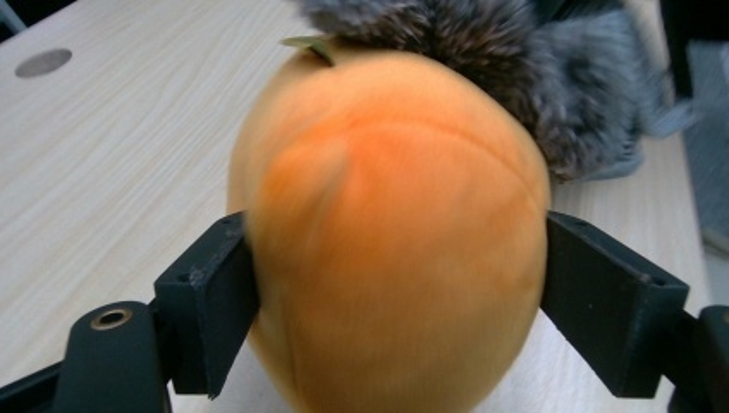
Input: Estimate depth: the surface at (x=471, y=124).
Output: 7.6cm
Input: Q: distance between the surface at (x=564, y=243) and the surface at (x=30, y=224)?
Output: 28.2cm
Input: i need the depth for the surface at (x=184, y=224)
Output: 21.0cm
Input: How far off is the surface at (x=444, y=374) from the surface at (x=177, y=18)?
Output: 43.1cm
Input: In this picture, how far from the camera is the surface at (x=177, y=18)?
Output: 37.9cm
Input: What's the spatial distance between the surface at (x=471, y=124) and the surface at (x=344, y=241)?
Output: 3.5cm
